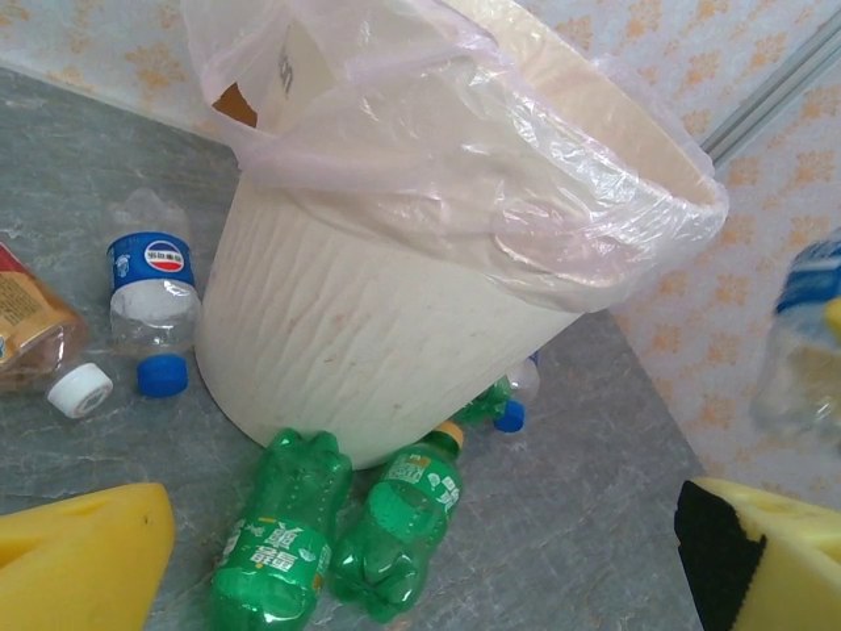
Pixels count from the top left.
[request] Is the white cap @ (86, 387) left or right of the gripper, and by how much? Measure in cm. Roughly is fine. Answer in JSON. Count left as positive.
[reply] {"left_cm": 19}
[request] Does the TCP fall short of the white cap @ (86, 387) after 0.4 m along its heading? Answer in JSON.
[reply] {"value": false}
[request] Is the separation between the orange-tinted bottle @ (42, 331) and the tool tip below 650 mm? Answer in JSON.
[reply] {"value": true}
